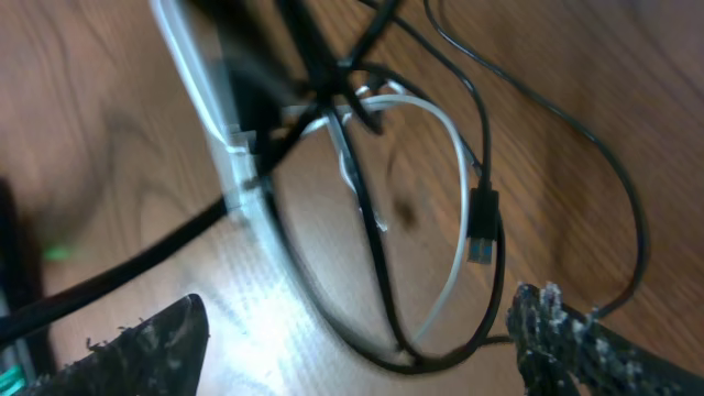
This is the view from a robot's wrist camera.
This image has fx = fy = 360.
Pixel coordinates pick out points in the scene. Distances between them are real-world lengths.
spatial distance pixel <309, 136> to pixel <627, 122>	26 cm
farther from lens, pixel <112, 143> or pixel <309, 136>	pixel <112, 143>
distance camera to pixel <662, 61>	27 cm
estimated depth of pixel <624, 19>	29 cm
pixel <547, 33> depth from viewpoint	30 cm
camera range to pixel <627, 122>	27 cm
